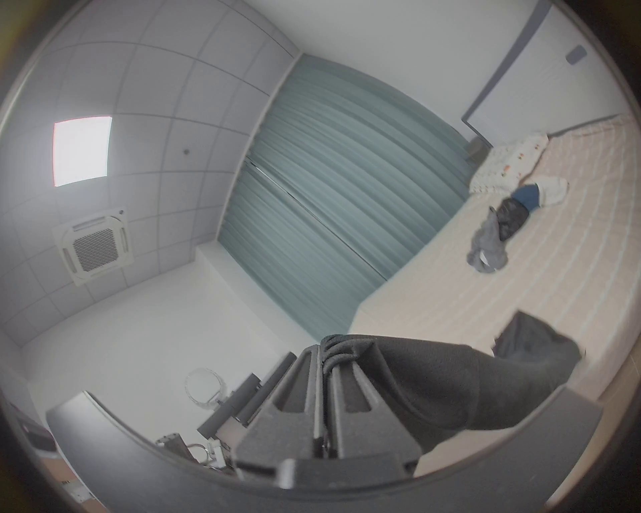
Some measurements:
Prompt: Estimate how far the spot at pixel (x=208, y=243) lies from the spot at pixel (x=364, y=144) in the physical scene. [feet] A rough figure will do. Spell it out.
Response: ten feet

Prompt: Estimate how far the spot at pixel (x=386, y=117) lies from the spot at pixel (x=452, y=312) in the physical scene. [feet] A rough figure will do. Spell it out.
Response: six feet

Prompt: Estimate how far the spot at pixel (x=396, y=151) lies from the spot at pixel (x=220, y=204) in the physical scene. [feet] A rough figure will do. Spell it out.
Response: nine feet

Prompt: Can you tell me which is farther away, the spot at pixel (x=396, y=151) or the spot at pixel (x=208, y=243)?
Response: the spot at pixel (x=208, y=243)

Prompt: What depth does the camera see the spot at pixel (x=364, y=144) at (feet)? A rough figure will do. Spell it out.
Response: five feet

Prompt: Where along the depth axis is the spot at pixel (x=220, y=204), counting from the camera (feet)? A rough figure will do. Spell it out.
Response: eight feet

Prompt: Between the spot at pixel (x=386, y=117) and the spot at pixel (x=452, y=312), which is nearer the lens?
Response: the spot at pixel (x=452, y=312)

